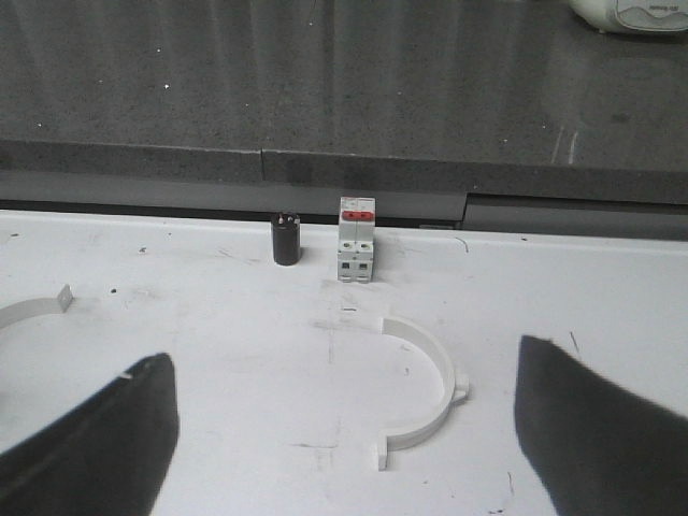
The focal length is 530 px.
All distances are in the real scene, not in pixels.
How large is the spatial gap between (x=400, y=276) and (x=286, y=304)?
123 mm

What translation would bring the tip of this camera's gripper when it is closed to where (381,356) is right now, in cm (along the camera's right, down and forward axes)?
(3.3, 6.7, 35.5)

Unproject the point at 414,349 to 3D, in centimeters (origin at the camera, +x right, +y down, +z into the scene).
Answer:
(6.7, 9.4, 47.9)

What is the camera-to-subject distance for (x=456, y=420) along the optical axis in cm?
42.3

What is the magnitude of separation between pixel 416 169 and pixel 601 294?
0.739ft

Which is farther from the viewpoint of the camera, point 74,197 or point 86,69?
point 86,69

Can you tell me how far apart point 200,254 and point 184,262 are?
2.0 cm

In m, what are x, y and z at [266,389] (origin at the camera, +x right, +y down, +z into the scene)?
(-0.062, 0.120, 0.441)

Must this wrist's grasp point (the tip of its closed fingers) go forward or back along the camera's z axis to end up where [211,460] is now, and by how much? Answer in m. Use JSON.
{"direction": "forward", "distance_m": 0.276}

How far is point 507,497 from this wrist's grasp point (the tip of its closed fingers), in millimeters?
320

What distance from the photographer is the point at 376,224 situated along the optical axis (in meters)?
0.626

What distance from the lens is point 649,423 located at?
8.0 centimetres

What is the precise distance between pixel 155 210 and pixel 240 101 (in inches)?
6.50

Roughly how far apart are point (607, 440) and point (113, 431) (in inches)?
3.10

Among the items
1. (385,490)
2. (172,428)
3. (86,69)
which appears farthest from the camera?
(86,69)

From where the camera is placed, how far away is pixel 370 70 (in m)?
0.732

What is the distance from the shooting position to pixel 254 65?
736 mm

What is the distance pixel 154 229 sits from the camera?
0.604 metres

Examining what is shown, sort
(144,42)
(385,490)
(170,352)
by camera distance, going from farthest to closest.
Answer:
(144,42) > (170,352) > (385,490)

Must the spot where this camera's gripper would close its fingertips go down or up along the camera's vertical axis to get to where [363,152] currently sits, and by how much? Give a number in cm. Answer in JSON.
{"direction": "up", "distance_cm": 13.0}

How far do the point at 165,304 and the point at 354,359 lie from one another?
0.192m

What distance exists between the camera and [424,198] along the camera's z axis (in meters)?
0.597

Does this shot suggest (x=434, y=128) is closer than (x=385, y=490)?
No

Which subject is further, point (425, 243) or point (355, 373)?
point (425, 243)

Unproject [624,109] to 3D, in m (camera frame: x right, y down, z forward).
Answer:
(0.345, -0.166, 0.650)

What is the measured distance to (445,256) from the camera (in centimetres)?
57.9

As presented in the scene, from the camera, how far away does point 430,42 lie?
824 mm
